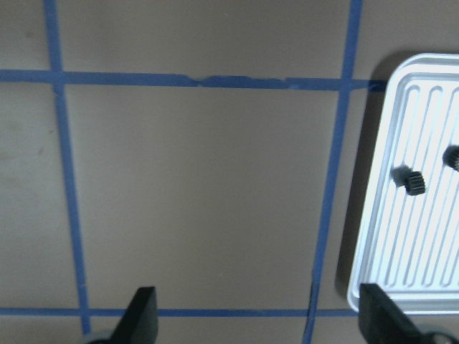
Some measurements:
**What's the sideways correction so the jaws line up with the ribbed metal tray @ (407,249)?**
0.169 metres right.

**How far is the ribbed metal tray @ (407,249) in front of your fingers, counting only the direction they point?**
0.180 metres.

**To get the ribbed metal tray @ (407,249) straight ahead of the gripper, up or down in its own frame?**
Down.

